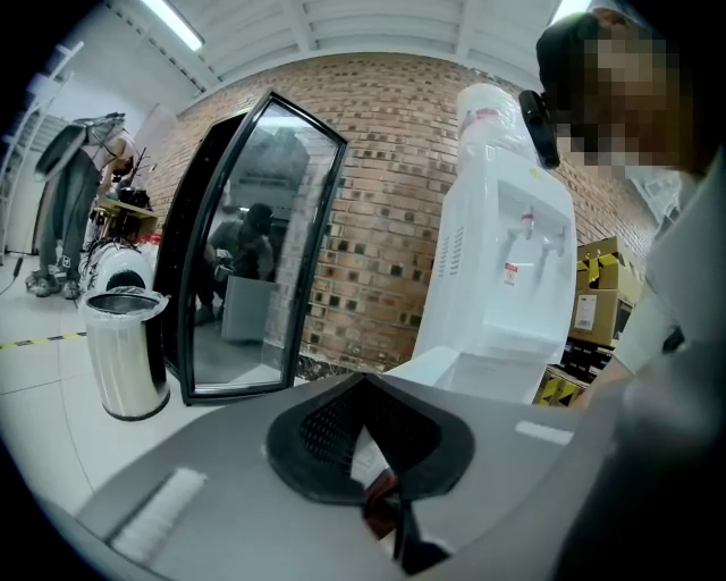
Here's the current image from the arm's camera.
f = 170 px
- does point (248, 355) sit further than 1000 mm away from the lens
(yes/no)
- no
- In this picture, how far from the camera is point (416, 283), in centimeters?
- Depth: 67.6 cm.
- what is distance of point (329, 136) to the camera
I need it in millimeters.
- 514 mm.
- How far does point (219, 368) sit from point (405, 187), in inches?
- I get 38.8 in.
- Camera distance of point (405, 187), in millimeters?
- Close to 685 mm.
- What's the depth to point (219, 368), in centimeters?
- About 41.5 cm.
